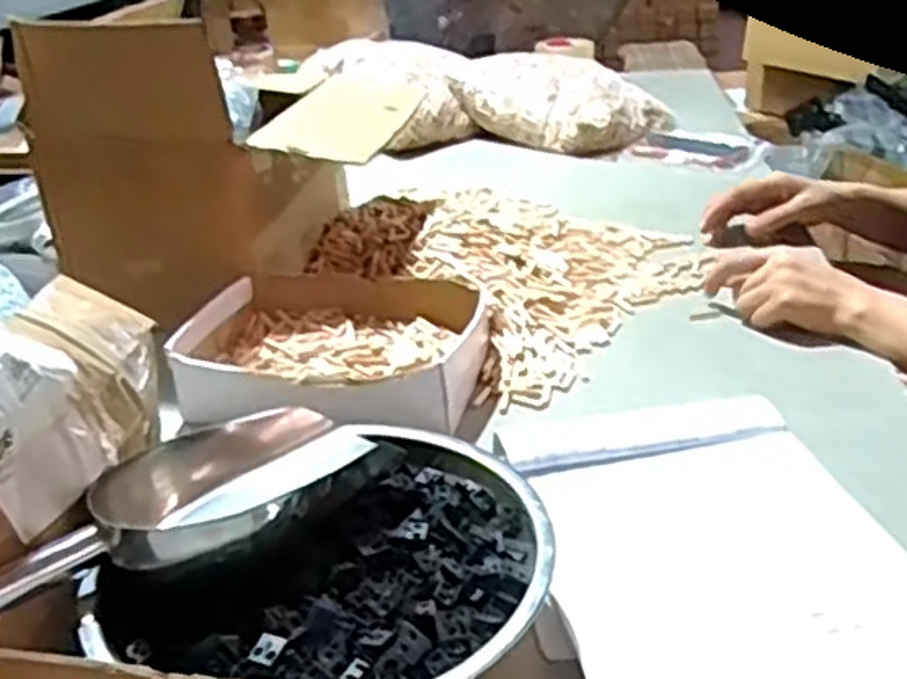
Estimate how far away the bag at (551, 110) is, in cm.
150.1
